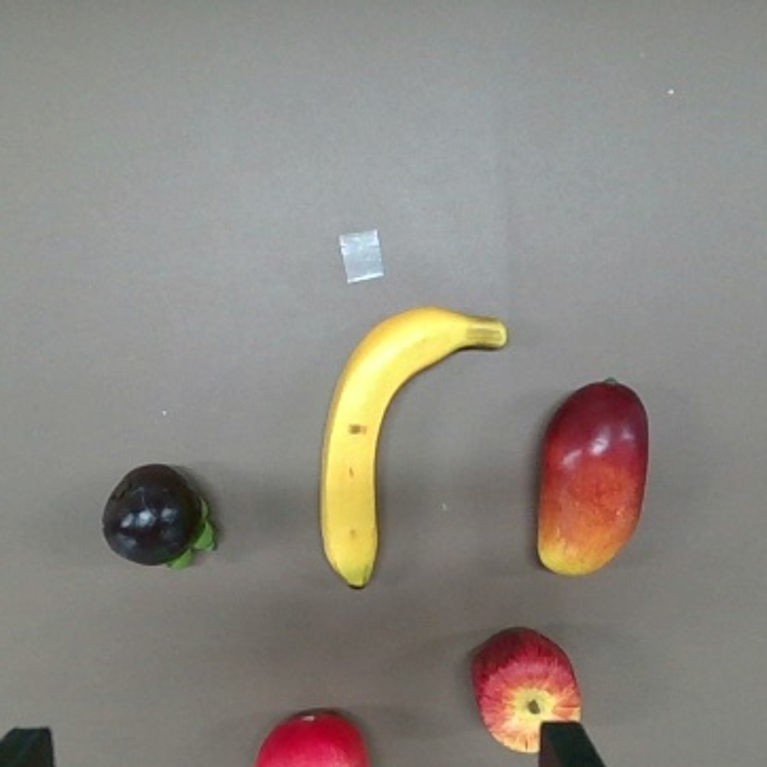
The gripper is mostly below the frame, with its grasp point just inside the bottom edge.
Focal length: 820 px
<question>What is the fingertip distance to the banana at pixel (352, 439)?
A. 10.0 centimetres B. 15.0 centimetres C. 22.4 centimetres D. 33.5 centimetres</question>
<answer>D. 33.5 centimetres</answer>
